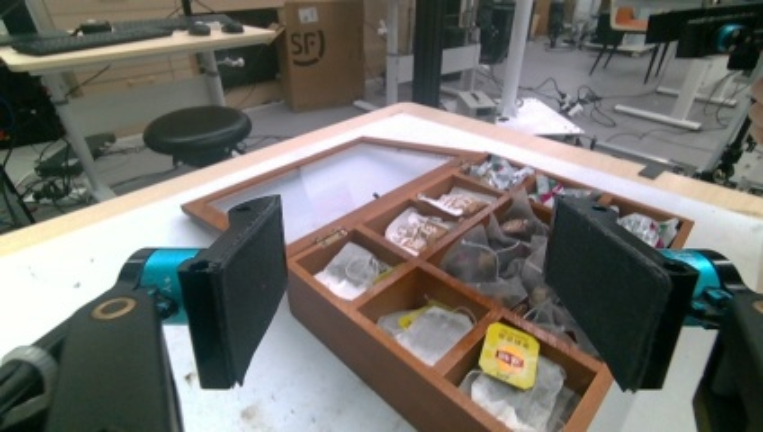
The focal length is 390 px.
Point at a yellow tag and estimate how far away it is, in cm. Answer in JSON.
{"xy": [508, 353], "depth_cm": 20.4}
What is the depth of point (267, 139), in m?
2.196
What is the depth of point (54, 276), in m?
0.330
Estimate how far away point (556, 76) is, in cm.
314.8
